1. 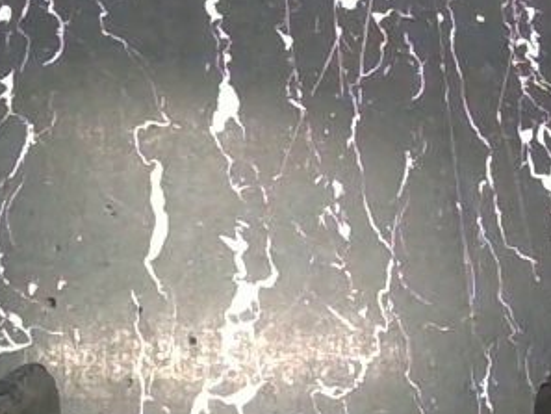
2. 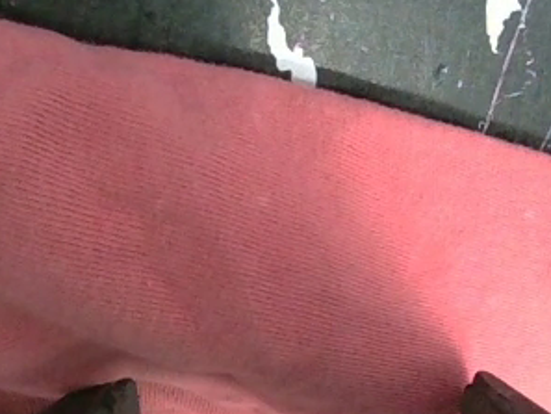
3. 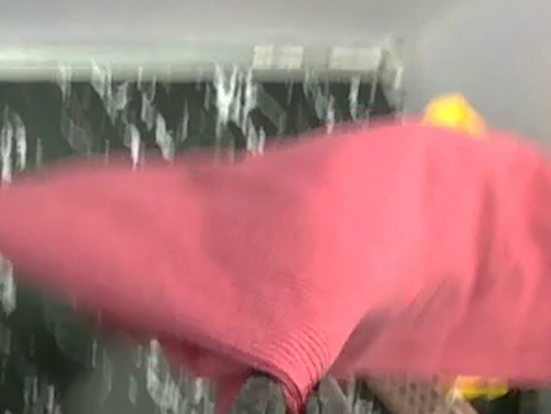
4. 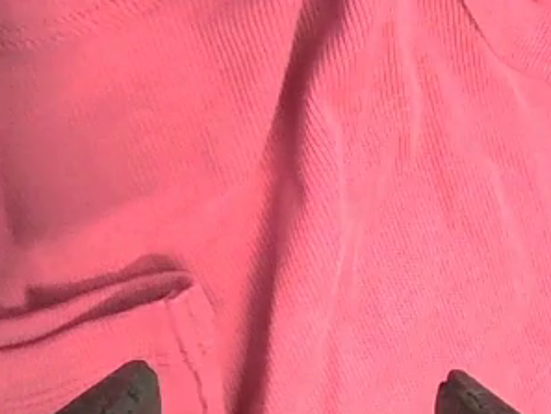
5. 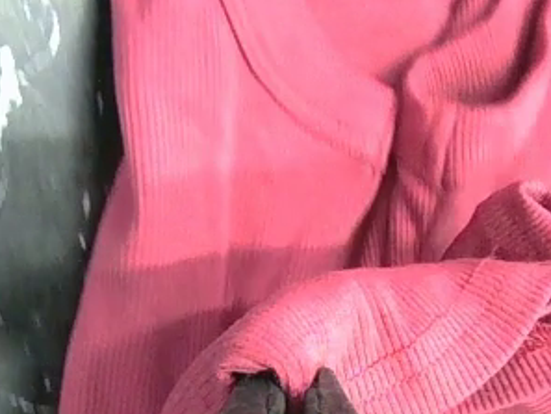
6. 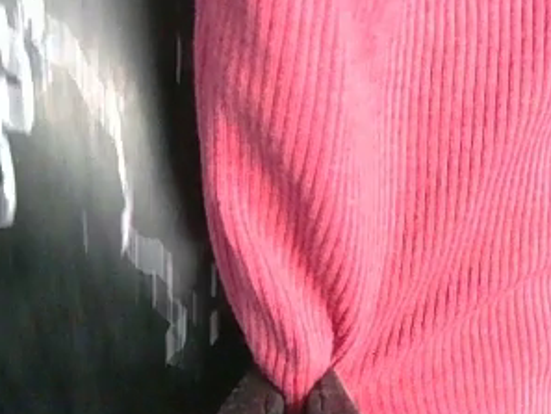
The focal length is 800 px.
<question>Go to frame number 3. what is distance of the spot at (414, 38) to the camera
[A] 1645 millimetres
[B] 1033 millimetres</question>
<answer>[B] 1033 millimetres</answer>
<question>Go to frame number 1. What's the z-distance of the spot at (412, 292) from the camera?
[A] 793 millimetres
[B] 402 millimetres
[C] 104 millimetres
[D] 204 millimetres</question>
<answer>[B] 402 millimetres</answer>
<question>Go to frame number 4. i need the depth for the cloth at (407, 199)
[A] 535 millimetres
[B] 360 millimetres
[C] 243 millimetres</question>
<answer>[C] 243 millimetres</answer>
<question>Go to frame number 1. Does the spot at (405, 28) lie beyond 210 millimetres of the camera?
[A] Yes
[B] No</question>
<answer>[A] Yes</answer>
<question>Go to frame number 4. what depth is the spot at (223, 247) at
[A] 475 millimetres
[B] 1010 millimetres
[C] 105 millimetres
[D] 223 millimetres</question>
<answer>[D] 223 millimetres</answer>
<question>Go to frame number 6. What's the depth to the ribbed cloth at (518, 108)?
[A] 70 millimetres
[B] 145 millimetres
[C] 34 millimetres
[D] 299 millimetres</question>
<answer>[B] 145 millimetres</answer>
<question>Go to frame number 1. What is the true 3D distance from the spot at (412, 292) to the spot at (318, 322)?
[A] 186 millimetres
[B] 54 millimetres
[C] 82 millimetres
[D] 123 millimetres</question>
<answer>[B] 54 millimetres</answer>
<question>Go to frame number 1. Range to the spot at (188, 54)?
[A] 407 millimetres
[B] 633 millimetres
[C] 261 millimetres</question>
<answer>[A] 407 millimetres</answer>
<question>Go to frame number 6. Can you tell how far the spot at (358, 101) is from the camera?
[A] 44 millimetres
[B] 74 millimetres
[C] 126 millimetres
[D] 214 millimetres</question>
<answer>[C] 126 millimetres</answer>
